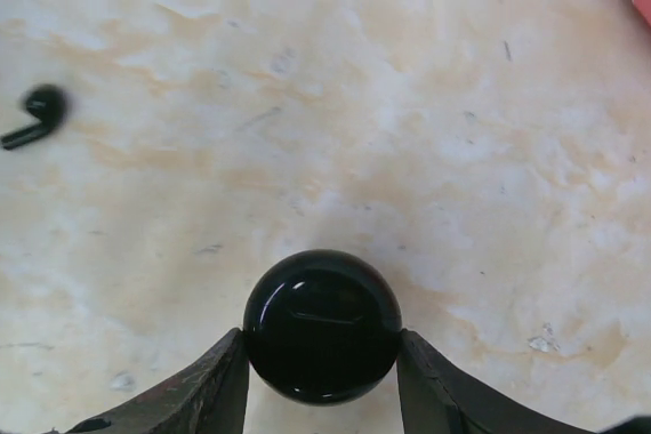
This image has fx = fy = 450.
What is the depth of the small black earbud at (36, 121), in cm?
18.4
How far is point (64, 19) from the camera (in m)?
0.180
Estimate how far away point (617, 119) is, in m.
0.179
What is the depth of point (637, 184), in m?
0.179
